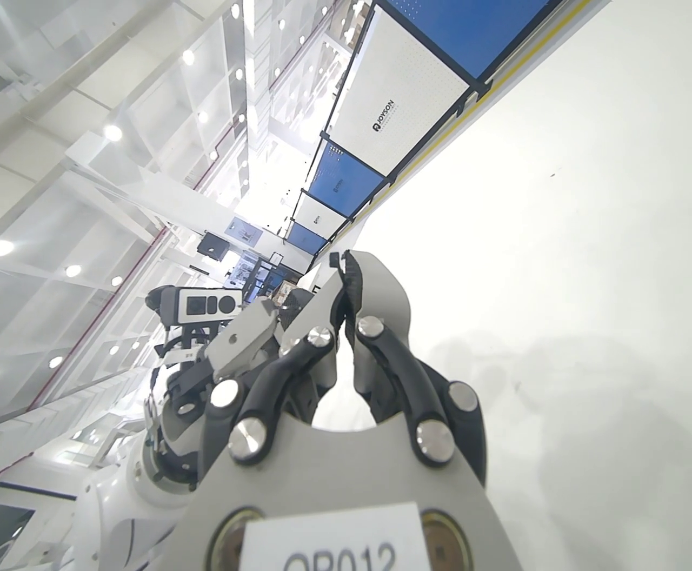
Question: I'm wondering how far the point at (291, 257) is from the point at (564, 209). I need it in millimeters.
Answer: 5762

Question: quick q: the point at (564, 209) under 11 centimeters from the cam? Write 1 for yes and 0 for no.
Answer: 0

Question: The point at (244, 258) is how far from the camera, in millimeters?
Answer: 5394

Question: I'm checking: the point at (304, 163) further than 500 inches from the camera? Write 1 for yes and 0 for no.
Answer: 0

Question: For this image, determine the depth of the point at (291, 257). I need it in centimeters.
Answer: 574.1

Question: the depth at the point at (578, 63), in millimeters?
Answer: 242

